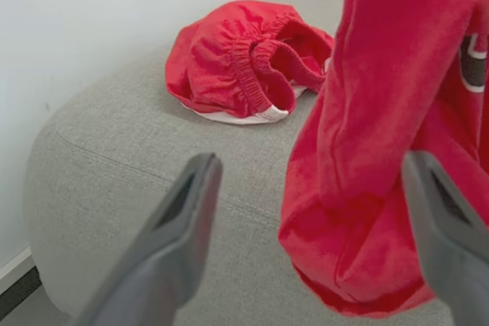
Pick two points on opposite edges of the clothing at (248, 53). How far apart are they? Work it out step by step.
Physical size ≈ 12.2 cm
Endpoints: (238, 123), (256, 1)
Size in the image = √((256 - 238)² + (123 - 1)²) = 123 px
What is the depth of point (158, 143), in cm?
40.8
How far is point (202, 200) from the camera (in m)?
0.092
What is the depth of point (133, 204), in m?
0.391
